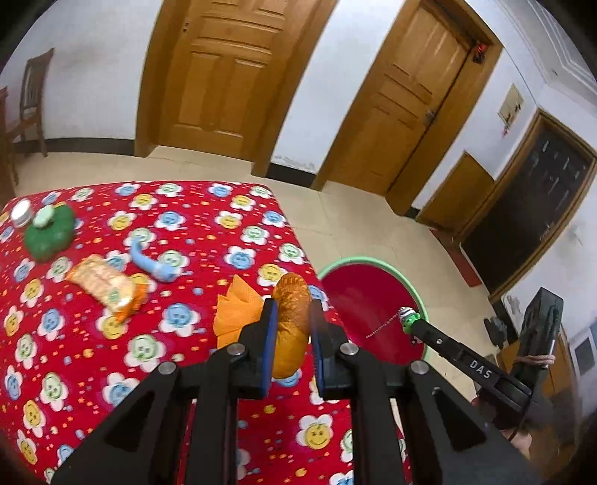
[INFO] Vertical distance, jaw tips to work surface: 109 mm
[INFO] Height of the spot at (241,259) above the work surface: 0 mm
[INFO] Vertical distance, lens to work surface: 218 mm
